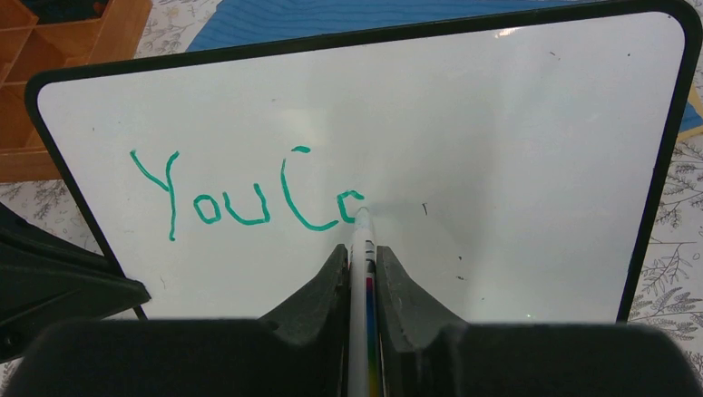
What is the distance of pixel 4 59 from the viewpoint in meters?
0.485

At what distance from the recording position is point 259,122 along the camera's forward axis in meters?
0.188

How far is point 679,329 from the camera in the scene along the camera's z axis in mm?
263

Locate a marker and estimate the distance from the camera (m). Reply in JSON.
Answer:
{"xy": [363, 225], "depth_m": 0.186}

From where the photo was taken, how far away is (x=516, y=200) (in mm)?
191

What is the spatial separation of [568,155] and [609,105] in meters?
0.026

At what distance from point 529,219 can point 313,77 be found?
12.6 centimetres

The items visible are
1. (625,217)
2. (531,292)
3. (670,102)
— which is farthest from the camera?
(531,292)

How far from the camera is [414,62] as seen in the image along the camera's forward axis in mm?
168

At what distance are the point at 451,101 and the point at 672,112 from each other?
94 millimetres

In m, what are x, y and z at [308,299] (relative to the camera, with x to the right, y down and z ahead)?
(-0.010, 0.024, 0.092)

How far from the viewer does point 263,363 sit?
0.131ft

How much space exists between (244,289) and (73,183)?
108mm

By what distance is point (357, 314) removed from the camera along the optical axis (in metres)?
0.111

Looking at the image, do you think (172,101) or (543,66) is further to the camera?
(172,101)

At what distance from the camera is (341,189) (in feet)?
0.653

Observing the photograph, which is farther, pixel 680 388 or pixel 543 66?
pixel 543 66

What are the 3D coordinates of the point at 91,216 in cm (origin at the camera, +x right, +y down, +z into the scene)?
(-14.7, 1.0, 22.5)
